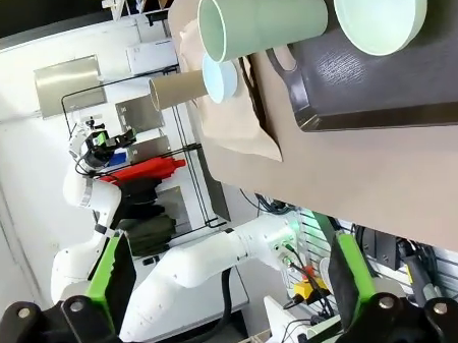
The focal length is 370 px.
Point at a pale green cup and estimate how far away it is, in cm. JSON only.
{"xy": [267, 24], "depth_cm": 42.8}
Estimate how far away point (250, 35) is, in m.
0.423
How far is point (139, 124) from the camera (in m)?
4.148
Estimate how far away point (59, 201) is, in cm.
393.0
